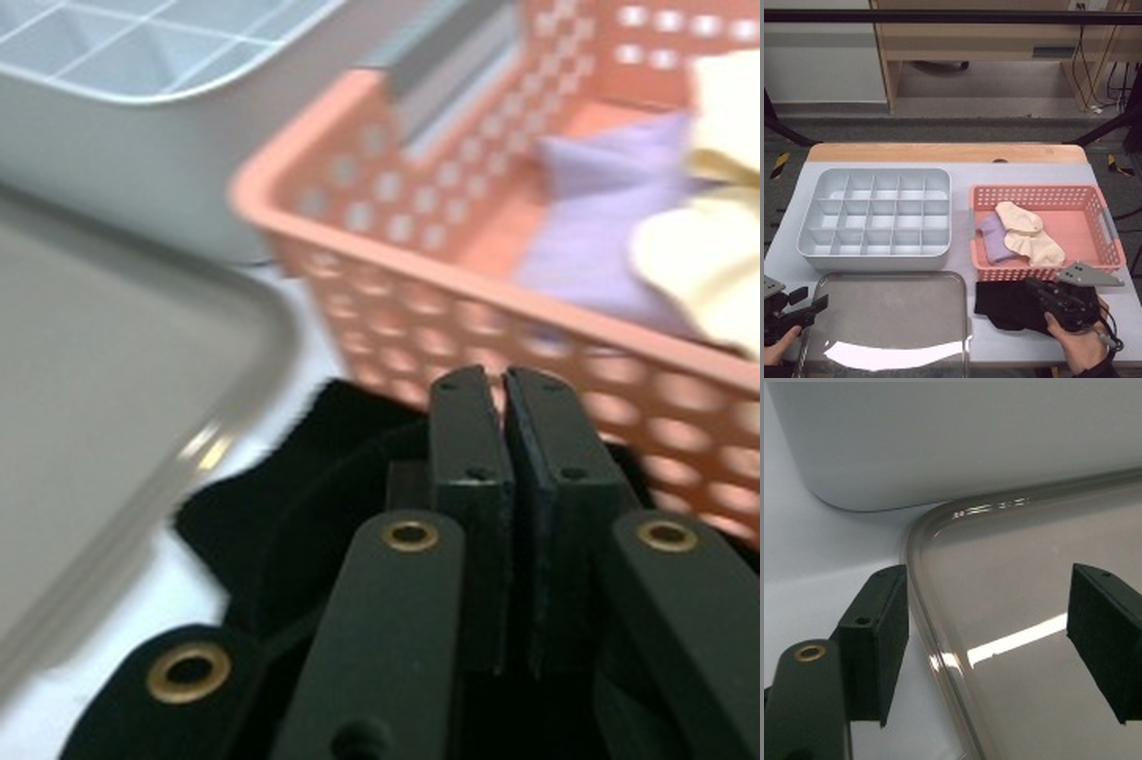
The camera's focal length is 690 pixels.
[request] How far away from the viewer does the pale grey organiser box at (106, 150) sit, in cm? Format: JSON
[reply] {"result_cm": 25.8}
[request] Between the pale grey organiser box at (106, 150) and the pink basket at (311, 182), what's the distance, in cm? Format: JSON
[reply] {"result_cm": 11.6}
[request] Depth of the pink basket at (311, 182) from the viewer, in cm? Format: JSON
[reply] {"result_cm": 18.2}
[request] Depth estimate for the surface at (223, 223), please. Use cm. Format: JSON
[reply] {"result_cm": 26.1}
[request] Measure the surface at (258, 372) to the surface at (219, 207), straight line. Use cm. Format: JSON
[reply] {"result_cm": 6.2}
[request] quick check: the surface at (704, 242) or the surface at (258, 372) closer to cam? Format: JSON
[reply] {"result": "surface at (704, 242)"}
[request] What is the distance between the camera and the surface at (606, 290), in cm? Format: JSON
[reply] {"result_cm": 20.8}
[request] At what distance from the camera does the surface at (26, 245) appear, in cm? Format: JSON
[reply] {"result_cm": 32.1}
